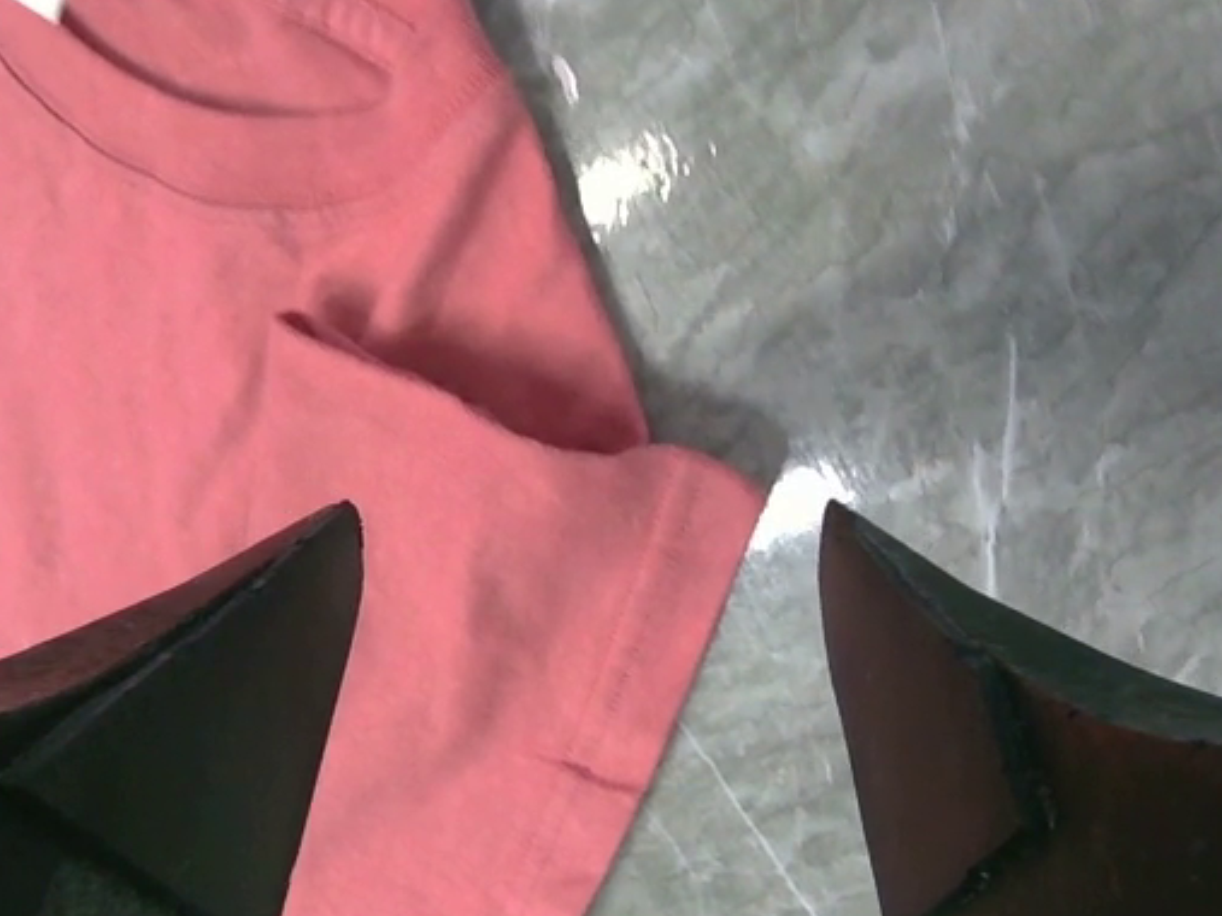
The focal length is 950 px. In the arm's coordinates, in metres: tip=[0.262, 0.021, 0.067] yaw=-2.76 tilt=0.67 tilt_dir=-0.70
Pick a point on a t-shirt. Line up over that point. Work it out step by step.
T-shirt: at (206, 259)
Going straight down, the gripper lands at: (669, 448)
Error right in the image ≈ -0.122 m
Error up in the image ≈ 0.031 m
Image right, in the arm's axes = (cos(yaw), sin(yaw)) = (cos(-2.76), sin(-2.76)) = (-0.928, -0.372)
Image up, in the arm's axes = (-sin(yaw), cos(yaw)) = (0.372, -0.928)
Move = error right × image right + error up × image up = -0.122 × (-0.928, -0.372) + 0.031 × (0.372, -0.928) = (0.125, 0.017) m
New position = tip + move = (0.262, 0.021) + (0.125, 0.017) = (0.387, 0.038) m
Distance to move = √(0.125² + 0.017²) = 0.126 m
Lined up before the move (within 0.02 m)? 0.126 ≥ 0.02, so no
